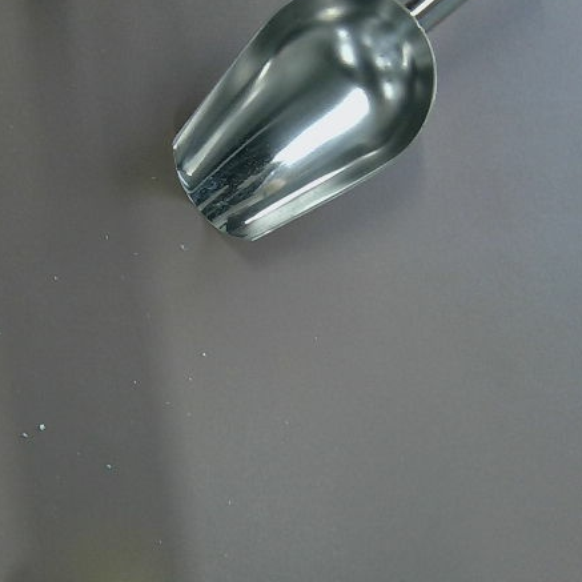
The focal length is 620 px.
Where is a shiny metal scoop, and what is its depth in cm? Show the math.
Location: (309, 111)
Edge pixels: (289, 2), (418, 131)
Apparent size = sqrt((418 - 289)**2 + (131 - 2)**2) = 182 px
Real size ~ 9.3 cm
Distance = focal length * real size / apparent size = 620 * 9.3 / 182 = 31.7 cm
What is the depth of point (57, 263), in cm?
35.4
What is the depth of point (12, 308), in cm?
35.5
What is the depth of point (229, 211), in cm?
33.9
